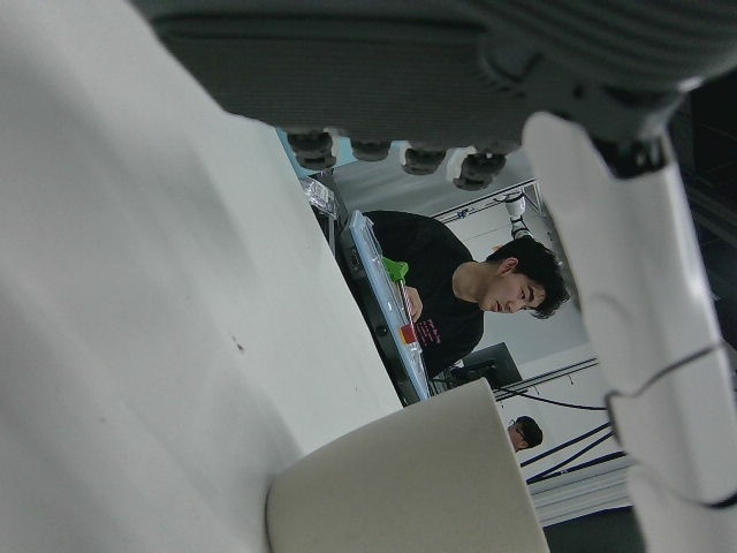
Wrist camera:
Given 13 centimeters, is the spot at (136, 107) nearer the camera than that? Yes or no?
no
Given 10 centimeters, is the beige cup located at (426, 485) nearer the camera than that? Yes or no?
no
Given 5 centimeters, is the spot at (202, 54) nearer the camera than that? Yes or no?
no
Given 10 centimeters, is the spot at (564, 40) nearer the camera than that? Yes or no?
yes
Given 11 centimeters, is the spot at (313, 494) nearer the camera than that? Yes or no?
no
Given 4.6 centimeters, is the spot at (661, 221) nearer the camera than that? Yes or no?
no
